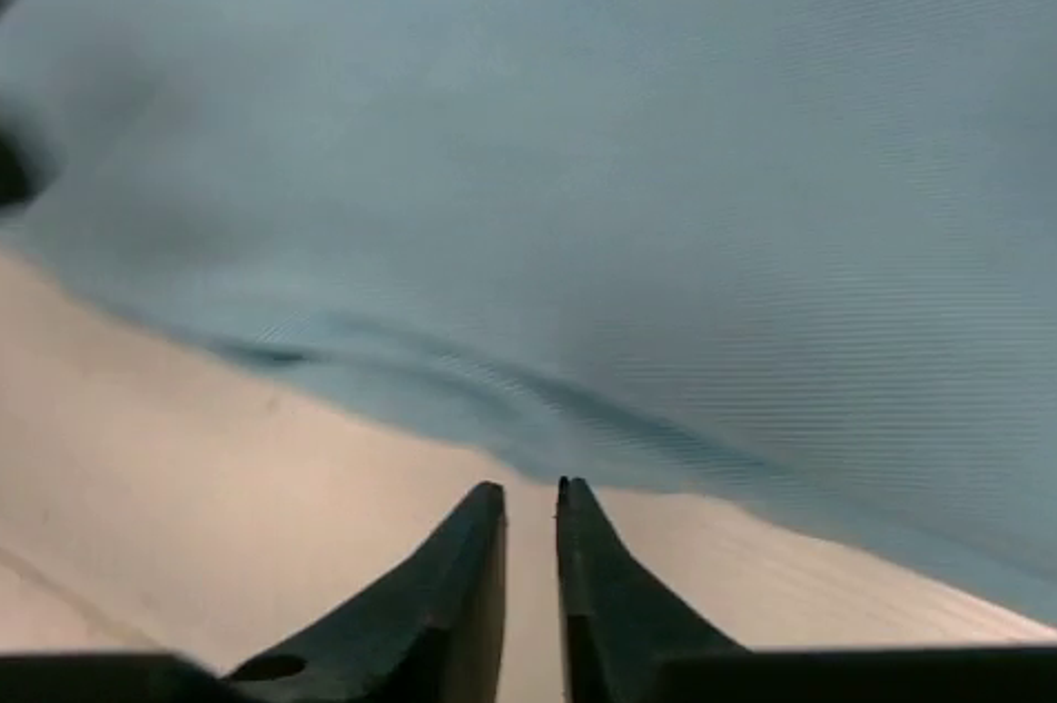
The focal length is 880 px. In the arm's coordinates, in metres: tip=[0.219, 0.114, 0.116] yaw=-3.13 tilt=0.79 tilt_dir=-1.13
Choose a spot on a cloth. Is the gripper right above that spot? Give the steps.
Cloth: at (813, 183)
Spot straight below the gripper: (678, 403)
Error right in the picture ≈ 0.034 m
Error up in the picture ≈ 0.055 m
Picture right, in the arm's axes = (cos(yaw), sin(yaw)) = (cos(-3.13), sin(-3.13)) = (-1.000, -0.012)
Picture up, in the arm's axes = (-sin(yaw), cos(yaw)) = (0.012, -1.000)
Move = error right × picture right + error up × picture up = 0.034 × (-1.000, -0.012) + 0.055 × (0.012, -1.000) = (-0.033, -0.055) m
Target = tip + move = (0.219, 0.114) + (-0.033, -0.055) = (0.186, 0.059) m
Length of the move = √((-0.033)² + (-0.055)²) = 0.064 m
Lined up (within 0.02 m)? 0.064 ≥ 0.02, so no
